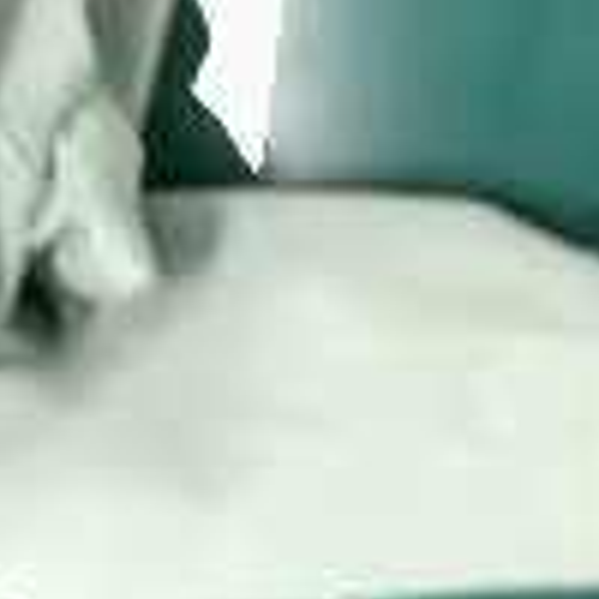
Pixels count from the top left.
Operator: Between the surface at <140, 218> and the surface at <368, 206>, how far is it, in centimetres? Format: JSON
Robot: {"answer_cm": 5.3}
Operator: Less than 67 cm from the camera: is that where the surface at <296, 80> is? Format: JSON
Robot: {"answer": true}
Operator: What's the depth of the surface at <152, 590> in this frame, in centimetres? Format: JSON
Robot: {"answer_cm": 33.4}
